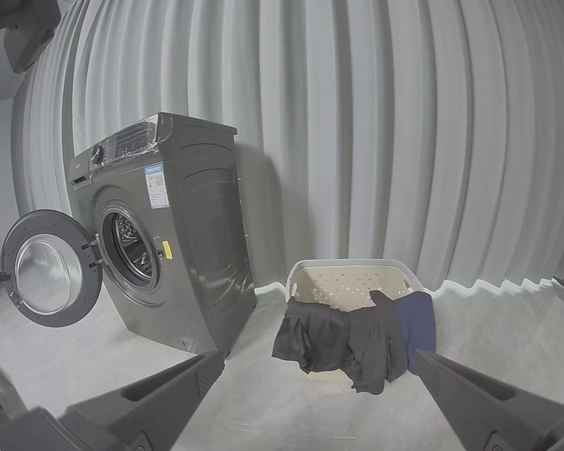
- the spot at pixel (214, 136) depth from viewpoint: 26.9 in.
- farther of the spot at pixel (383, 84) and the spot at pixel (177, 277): The spot at pixel (383, 84).
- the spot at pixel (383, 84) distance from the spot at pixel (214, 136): 28.1 in.
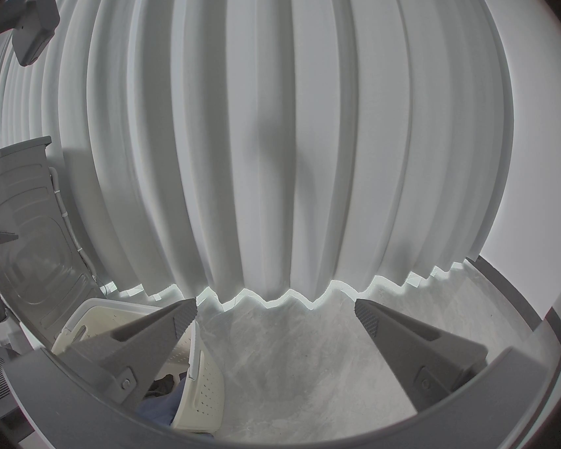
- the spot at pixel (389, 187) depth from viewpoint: 20.8 in.
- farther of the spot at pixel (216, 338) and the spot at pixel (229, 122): The spot at pixel (216, 338).
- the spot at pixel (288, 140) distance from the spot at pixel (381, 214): 16.6 in.
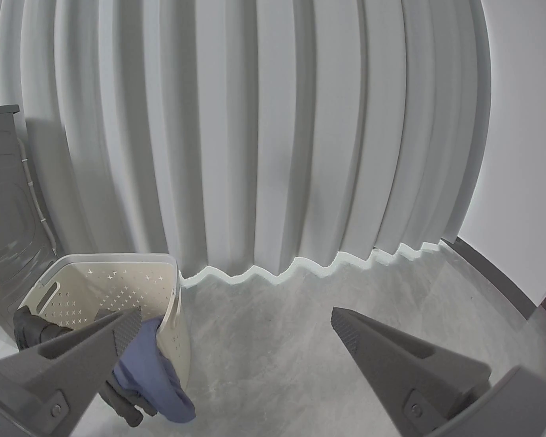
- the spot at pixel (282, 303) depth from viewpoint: 32.4 in.
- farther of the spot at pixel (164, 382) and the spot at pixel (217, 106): The spot at pixel (217, 106).
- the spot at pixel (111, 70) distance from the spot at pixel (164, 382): 34.3 in.
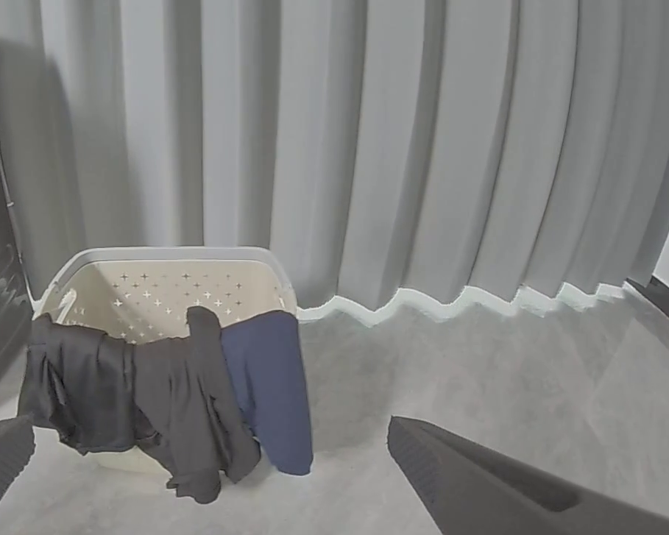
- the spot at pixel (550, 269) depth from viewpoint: 51.5 in.
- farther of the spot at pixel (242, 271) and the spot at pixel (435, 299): The spot at pixel (435, 299).
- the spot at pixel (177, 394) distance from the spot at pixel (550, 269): 50.3 in.
